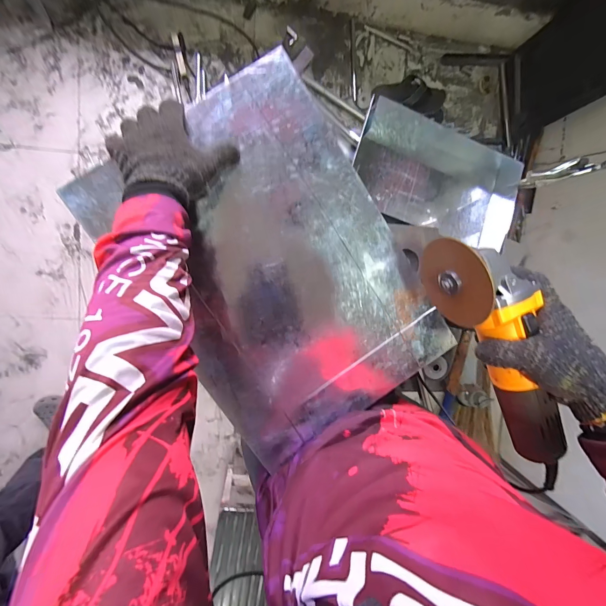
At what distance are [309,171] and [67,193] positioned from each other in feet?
1.040

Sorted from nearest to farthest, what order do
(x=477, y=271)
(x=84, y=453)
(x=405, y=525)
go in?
(x=84, y=453)
(x=405, y=525)
(x=477, y=271)

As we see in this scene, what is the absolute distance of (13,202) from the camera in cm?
104.9

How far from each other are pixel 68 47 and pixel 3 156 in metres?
0.416

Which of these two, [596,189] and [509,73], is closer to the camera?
[596,189]

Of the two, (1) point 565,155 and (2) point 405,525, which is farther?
(1) point 565,155

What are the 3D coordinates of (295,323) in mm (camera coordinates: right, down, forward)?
(-12, 30, 464)

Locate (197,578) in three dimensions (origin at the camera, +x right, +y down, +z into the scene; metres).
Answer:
(-0.061, 0.159, 0.180)

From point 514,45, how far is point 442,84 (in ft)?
0.986

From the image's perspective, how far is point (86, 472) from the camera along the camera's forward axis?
0.580 ft

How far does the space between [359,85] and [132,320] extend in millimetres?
1357

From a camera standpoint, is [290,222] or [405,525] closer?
[405,525]

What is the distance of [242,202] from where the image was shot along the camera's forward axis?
0.438m

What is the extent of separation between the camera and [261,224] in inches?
17.51

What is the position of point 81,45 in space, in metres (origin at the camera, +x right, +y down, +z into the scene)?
(-0.735, -0.853, 1.027)

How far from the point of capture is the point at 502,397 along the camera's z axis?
37.1 cm

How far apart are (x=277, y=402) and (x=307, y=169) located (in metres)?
0.347

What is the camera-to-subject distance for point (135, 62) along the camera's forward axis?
3.502ft

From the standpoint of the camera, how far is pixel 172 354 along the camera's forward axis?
251 millimetres

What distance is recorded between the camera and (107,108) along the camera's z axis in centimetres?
107.1

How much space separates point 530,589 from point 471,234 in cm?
73.6

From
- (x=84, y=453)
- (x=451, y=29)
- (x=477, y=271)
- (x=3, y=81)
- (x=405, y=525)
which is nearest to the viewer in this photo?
(x=84, y=453)

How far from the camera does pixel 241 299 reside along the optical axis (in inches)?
17.85
